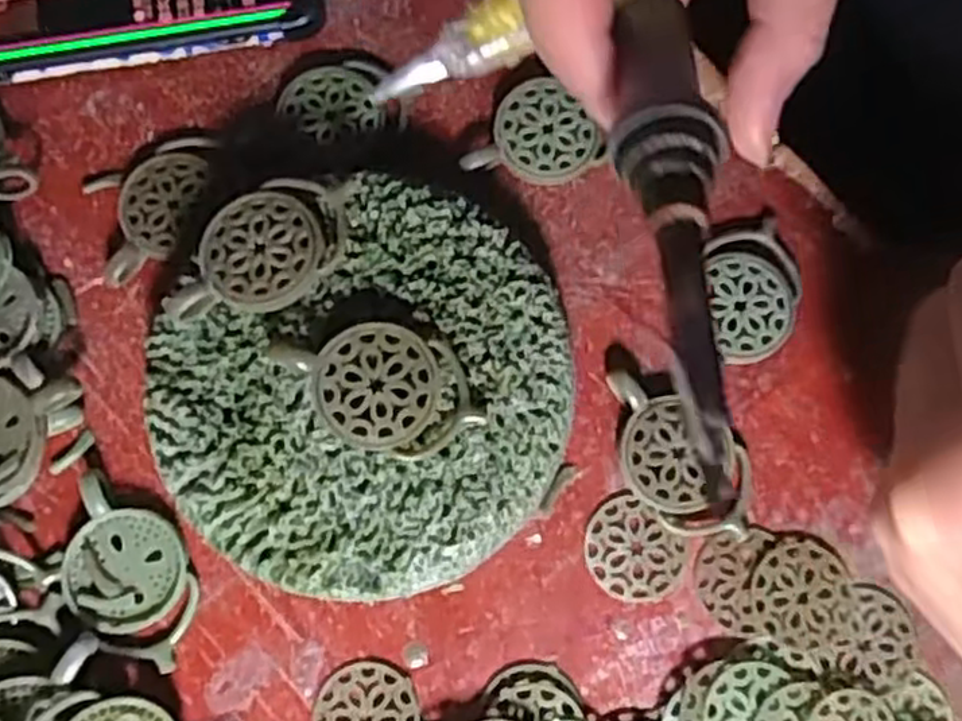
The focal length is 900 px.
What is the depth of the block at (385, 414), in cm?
22.1
